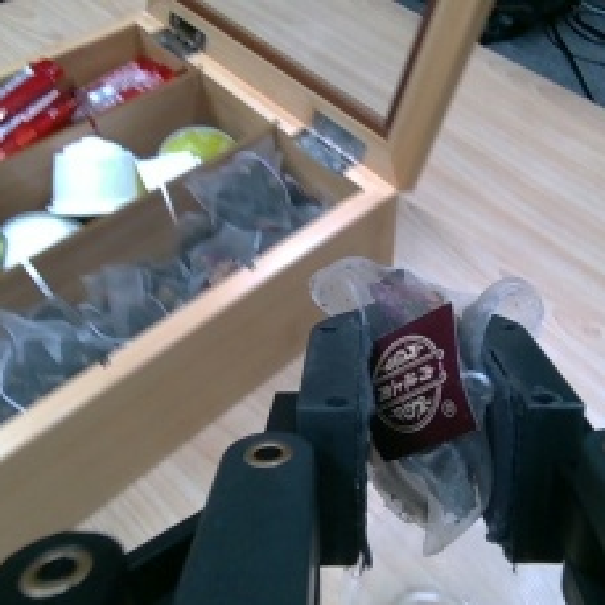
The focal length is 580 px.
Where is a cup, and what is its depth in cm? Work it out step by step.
Location: (93, 165)
Endpoints: (54, 177), (136, 177)
Size in pixels = 136 − 54 = 82 px
True size ≈ 3.9 cm
Distance from the camera = focal length × true size / size in pixels = 580 × 3.9 / 82 = 27.6 cm
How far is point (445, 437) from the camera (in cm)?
8.9
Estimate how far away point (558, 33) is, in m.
1.655
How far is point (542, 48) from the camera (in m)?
1.616
